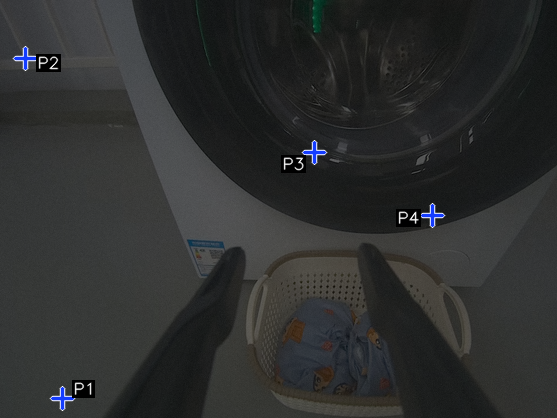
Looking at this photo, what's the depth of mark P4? 380 millimetres.
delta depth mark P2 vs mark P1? 644 millimetres.
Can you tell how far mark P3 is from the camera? 381 millimetres.
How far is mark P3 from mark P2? 1329 millimetres.
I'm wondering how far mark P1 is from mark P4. 622 millimetres.
